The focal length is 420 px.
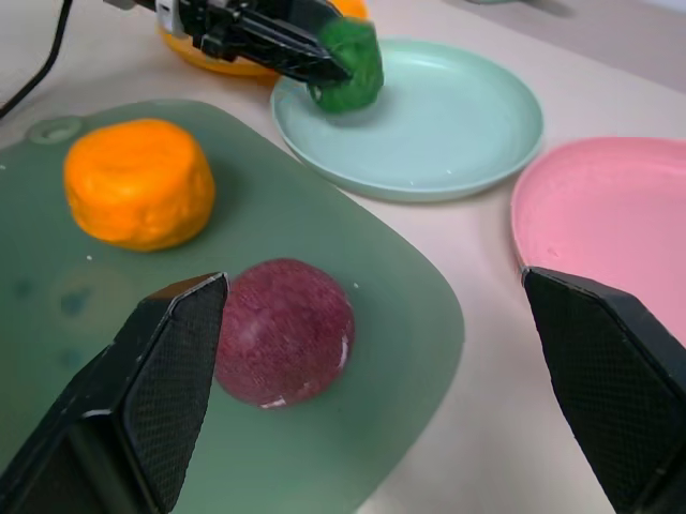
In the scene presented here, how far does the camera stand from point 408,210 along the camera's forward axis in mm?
268

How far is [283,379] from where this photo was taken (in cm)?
15.8

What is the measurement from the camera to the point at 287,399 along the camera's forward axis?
0.164 m

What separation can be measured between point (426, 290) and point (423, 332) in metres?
0.025

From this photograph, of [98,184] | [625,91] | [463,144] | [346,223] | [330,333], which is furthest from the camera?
[625,91]

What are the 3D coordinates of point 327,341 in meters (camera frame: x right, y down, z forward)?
(-0.004, 0.032, 0.161)

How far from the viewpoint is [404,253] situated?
0.243 meters

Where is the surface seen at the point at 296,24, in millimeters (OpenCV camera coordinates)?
(-29, -162, 294)

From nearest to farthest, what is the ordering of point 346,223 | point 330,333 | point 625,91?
point 330,333 → point 346,223 → point 625,91

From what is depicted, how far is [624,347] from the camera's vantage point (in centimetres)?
6.7

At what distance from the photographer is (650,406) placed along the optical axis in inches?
2.42

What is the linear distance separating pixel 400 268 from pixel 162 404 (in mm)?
182

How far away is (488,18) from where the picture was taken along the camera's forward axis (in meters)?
0.461

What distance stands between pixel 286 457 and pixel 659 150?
0.310 meters

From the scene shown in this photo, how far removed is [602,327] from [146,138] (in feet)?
0.697

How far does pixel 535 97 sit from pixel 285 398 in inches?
11.05

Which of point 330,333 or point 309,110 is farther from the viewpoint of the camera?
point 309,110

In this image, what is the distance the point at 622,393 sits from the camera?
0.221ft

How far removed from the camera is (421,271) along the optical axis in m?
0.235

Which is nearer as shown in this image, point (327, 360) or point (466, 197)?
point (327, 360)

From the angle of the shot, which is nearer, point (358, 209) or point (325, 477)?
point (325, 477)

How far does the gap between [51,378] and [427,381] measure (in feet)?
0.563

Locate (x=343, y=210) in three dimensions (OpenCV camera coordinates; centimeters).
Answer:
(0.4, -2.8, 26.3)
